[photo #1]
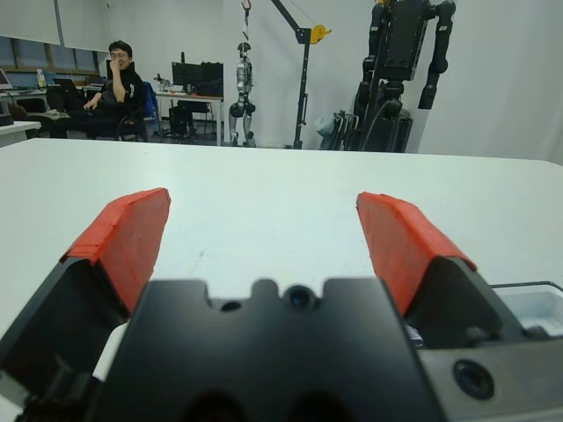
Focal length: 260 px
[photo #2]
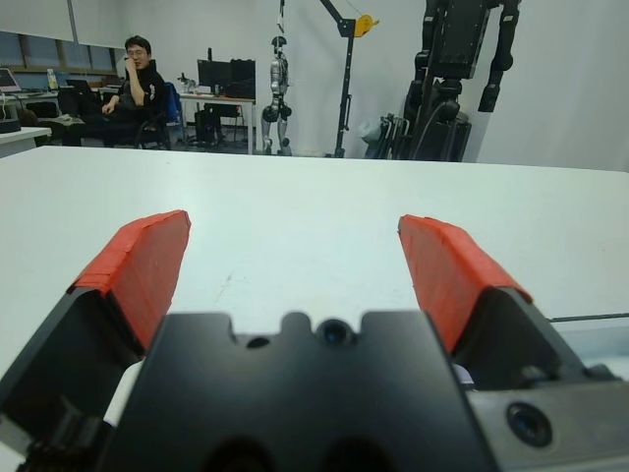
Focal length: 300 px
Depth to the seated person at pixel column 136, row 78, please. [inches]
88.7 inches.

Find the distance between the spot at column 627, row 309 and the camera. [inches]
8.6 inches.

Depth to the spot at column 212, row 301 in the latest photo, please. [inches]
8.2 inches.

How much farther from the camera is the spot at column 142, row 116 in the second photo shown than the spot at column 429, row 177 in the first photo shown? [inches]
74.4 inches.

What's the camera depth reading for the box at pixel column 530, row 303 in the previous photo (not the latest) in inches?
6.8 inches.

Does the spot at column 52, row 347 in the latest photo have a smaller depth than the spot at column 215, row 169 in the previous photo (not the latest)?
Yes.

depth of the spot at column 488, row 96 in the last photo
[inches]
62.9 inches.

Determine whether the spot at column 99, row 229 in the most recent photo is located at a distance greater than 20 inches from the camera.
No.

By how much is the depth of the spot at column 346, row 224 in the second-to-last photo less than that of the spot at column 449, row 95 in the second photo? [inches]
49.2 inches.

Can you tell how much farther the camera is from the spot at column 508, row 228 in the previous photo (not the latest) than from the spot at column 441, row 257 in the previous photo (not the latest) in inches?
9.6 inches.

